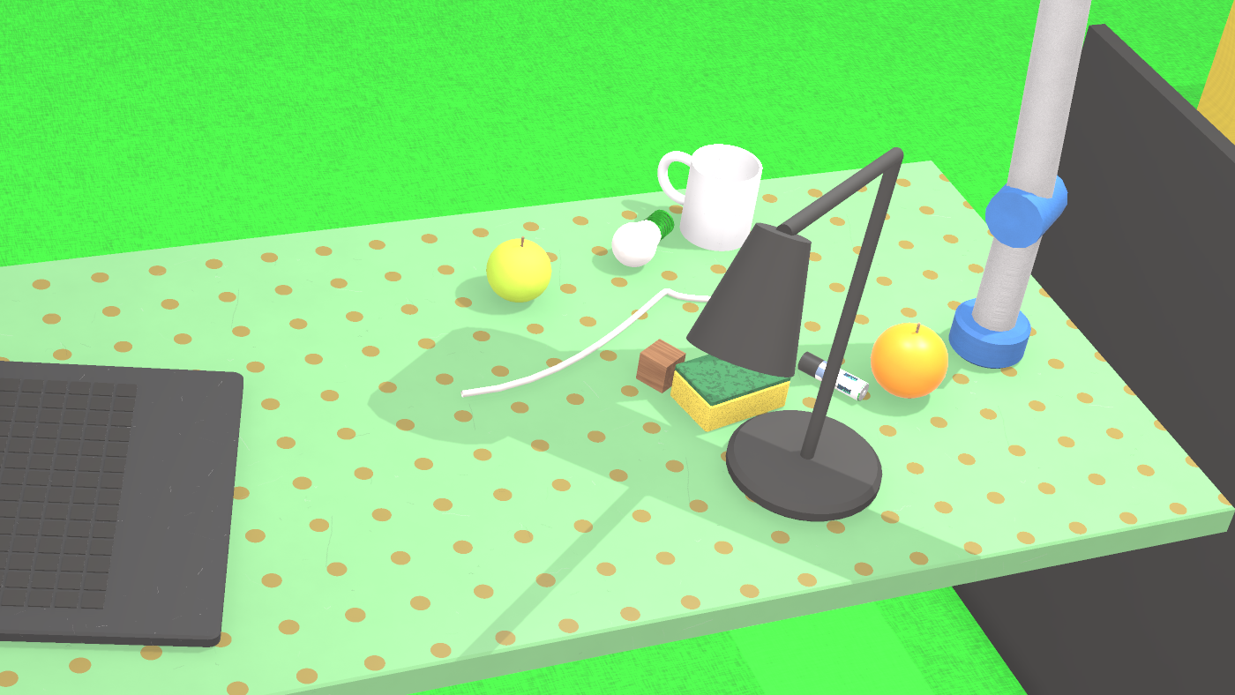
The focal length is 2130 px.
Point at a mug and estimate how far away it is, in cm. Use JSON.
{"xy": [715, 195], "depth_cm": 202.8}
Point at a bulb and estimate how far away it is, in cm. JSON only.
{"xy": [641, 238], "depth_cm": 199.9}
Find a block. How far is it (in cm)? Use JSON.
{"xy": [659, 365], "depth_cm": 186.6}
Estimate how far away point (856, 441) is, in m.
1.831
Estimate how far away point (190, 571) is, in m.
1.614
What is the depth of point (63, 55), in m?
3.382
